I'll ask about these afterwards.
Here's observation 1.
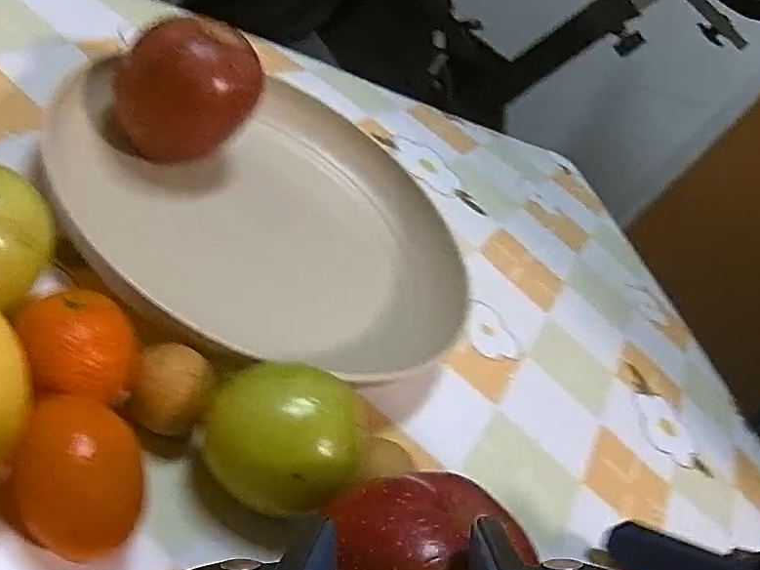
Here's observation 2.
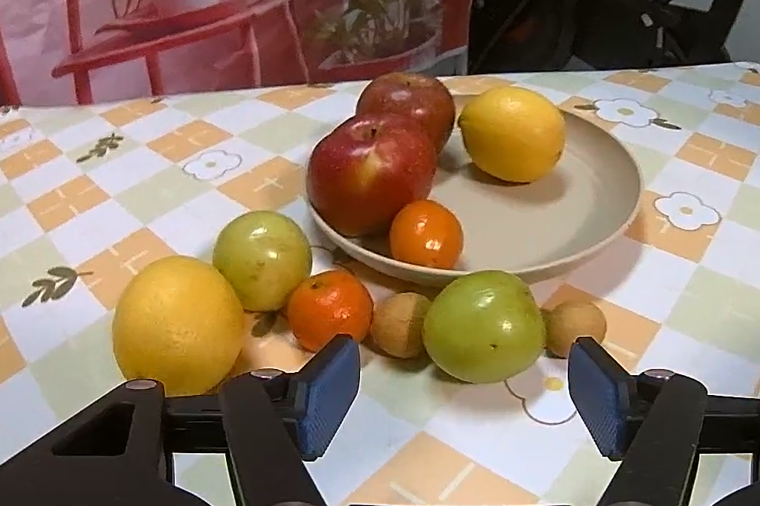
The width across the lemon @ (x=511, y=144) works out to sixty-one millimetres.
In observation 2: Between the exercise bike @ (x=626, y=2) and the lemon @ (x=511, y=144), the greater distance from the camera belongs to the exercise bike.
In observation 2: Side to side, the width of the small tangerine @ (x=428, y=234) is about thirty-six millimetres.
